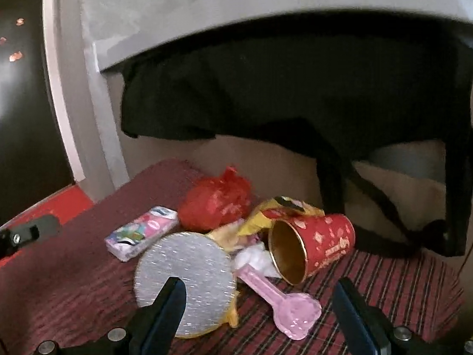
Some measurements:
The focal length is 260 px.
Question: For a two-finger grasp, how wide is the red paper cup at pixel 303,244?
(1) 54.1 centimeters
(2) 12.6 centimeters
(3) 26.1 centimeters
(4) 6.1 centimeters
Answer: (4)

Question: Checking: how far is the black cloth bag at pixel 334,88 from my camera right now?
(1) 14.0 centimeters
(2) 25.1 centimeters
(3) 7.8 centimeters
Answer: (2)

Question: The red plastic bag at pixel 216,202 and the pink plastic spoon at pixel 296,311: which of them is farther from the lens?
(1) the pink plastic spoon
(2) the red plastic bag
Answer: (2)

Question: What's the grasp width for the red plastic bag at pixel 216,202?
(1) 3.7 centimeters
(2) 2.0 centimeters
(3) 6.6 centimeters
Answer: (3)

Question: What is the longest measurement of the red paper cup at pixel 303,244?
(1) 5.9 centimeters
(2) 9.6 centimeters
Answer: (2)

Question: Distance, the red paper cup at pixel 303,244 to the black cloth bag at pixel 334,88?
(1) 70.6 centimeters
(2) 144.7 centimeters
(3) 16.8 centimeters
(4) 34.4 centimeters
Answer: (3)

